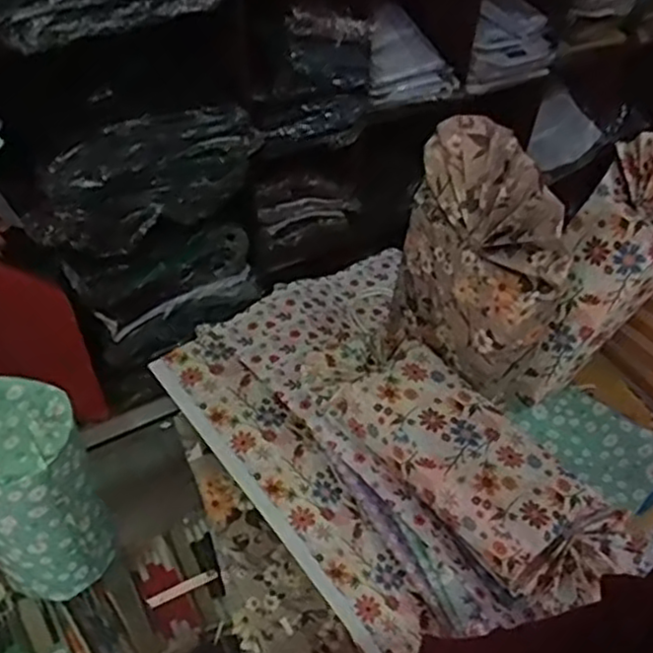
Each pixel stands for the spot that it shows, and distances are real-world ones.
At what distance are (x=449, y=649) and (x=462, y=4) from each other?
124.9cm

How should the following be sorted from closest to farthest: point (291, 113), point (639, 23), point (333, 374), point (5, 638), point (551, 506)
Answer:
point (551, 506) → point (333, 374) → point (5, 638) → point (291, 113) → point (639, 23)

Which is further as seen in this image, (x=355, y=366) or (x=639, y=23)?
(x=639, y=23)

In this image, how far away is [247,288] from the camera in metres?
1.563

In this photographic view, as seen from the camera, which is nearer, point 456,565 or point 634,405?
point 456,565

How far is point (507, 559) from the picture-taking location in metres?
0.647

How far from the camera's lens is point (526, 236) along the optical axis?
641mm

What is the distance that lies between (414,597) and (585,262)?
38.3 centimetres

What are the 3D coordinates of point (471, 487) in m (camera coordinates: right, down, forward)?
(0.137, 0.153, 0.658)

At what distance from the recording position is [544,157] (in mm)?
1929

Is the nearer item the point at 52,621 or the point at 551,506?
the point at 551,506

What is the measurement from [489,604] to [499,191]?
15.20 inches

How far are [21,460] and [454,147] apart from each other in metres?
0.465

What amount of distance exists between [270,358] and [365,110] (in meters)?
0.767

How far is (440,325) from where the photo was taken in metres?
0.772

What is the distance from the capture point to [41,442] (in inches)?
22.10

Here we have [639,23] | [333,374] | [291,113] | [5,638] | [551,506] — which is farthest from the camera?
[639,23]

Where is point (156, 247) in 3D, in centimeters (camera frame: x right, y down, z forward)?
(-32.8, -15.0, 143.0)

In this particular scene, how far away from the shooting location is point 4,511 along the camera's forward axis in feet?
1.835

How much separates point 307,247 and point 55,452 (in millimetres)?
1141

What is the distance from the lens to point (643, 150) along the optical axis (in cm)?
71.5

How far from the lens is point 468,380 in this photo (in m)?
0.755

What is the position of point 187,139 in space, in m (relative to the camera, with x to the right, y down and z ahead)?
(-0.234, -0.314, 1.267)
